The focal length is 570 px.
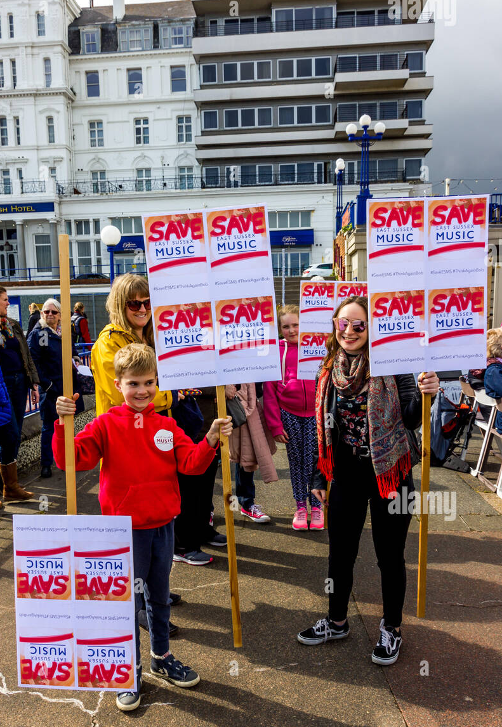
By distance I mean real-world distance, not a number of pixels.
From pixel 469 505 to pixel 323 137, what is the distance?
39.0 metres

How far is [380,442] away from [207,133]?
1661 inches

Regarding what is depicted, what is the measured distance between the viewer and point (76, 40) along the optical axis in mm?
43024

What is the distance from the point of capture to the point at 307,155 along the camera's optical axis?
40.6 metres

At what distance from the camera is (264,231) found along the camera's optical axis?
3417mm

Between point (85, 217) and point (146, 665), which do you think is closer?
point (146, 665)

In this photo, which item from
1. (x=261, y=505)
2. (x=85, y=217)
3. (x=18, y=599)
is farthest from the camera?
(x=85, y=217)

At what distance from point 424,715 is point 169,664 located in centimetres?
133

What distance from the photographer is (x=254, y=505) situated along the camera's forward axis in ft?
18.3

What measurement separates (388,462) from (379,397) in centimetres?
36

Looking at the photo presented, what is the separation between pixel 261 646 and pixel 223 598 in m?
0.67

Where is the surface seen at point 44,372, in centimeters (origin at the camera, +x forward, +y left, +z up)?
(704, 258, -12)

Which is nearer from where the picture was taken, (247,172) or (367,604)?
(367,604)

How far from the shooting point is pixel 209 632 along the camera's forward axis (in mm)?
3600

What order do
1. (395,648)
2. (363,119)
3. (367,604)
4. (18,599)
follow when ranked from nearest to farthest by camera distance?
(18,599) → (395,648) → (367,604) → (363,119)

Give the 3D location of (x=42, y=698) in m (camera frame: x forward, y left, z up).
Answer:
(3.01, 1.12, -1.80)

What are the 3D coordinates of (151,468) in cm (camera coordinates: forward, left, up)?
(298, 52, -55)

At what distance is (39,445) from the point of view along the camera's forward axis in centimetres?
767

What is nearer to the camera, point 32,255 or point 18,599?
point 18,599

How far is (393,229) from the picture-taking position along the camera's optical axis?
12.0 ft

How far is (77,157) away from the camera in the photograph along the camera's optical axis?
140 ft

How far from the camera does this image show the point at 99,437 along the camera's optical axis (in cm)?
297

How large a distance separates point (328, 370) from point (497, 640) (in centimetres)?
193
